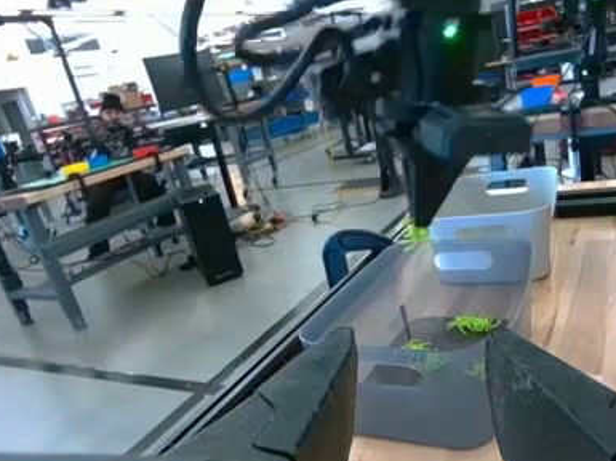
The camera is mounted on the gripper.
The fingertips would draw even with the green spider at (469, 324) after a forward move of 341mm.
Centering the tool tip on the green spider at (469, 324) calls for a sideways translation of 72mm to the right.
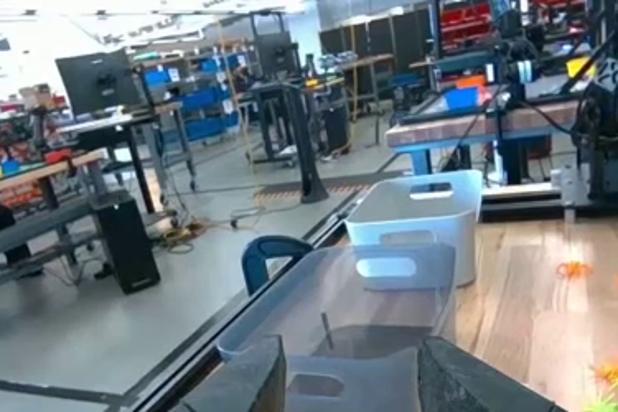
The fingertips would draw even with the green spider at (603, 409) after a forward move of 202mm.
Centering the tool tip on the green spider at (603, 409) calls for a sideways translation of 184mm to the right.
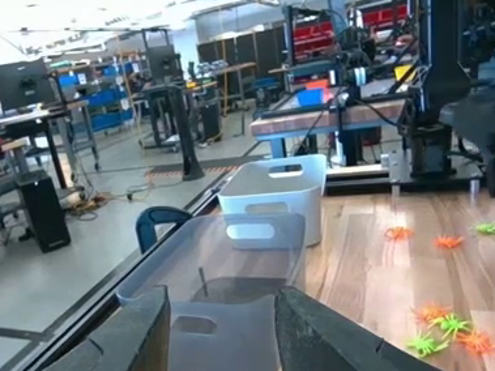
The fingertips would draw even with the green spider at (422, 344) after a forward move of 203mm.
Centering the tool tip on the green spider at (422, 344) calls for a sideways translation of 184mm to the right.
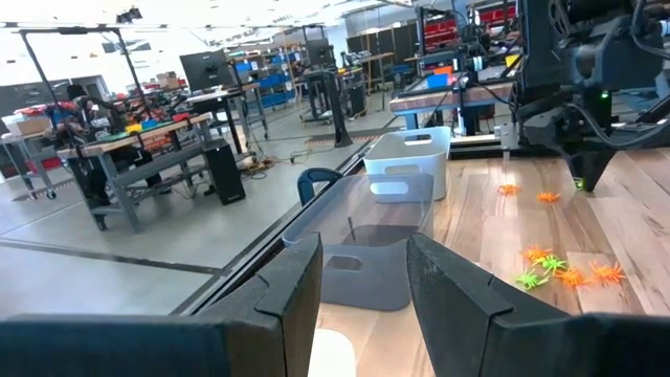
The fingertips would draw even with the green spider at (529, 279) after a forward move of 201mm.
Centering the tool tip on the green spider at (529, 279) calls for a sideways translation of 188mm to the right.
